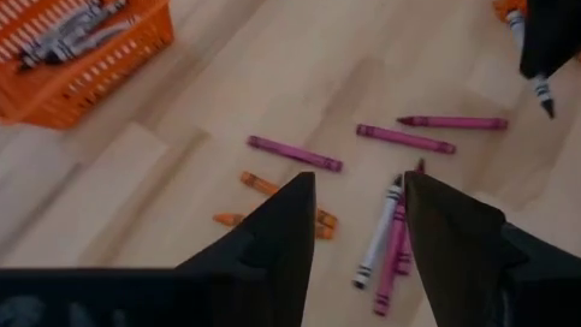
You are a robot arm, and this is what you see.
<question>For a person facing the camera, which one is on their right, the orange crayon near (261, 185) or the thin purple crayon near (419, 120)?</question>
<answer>the orange crayon</answer>
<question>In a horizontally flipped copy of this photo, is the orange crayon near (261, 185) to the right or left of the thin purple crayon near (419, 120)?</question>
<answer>right</answer>
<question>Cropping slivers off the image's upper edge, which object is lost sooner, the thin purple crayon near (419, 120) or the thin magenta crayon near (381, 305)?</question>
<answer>the thin purple crayon</answer>
